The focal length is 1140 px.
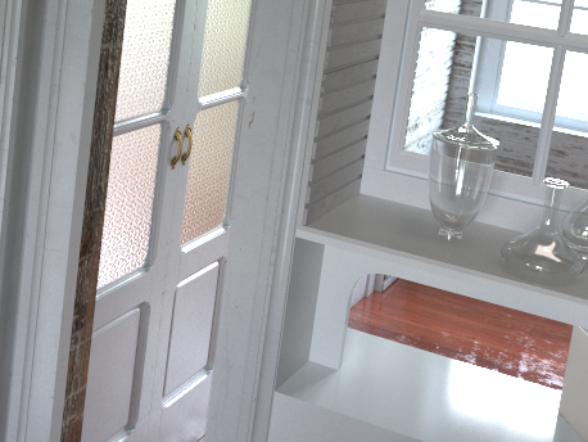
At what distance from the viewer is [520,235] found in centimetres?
221

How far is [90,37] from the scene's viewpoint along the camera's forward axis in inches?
92.5

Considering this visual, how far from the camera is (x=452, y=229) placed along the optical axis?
2.31 meters

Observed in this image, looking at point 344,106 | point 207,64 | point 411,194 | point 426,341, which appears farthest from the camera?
point 426,341

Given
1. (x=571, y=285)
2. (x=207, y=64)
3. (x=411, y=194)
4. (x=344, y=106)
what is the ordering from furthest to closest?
(x=207, y=64) → (x=411, y=194) → (x=344, y=106) → (x=571, y=285)

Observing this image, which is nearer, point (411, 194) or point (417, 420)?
point (417, 420)

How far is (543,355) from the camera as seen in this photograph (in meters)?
5.14

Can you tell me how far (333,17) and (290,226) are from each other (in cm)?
42

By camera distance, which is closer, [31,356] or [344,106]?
[344,106]

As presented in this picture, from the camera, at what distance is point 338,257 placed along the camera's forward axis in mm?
2458

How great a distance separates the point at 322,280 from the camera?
248 cm

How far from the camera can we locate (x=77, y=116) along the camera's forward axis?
2.40 metres

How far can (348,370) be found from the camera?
252 cm

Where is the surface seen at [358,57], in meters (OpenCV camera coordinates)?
(0.13, -0.34, 2.34)

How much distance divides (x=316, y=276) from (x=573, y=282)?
54cm

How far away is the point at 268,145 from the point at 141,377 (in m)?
1.36

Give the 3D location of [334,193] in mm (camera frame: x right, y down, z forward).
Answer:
(83, -59, 2396)

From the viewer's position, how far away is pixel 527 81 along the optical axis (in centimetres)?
239

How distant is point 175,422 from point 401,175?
1.53 metres

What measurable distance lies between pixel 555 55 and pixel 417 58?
0.29 meters

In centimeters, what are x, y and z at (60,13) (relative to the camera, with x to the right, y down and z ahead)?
(-49, -44, 235)

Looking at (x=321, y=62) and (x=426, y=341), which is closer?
(x=321, y=62)

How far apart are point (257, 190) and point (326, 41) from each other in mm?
332
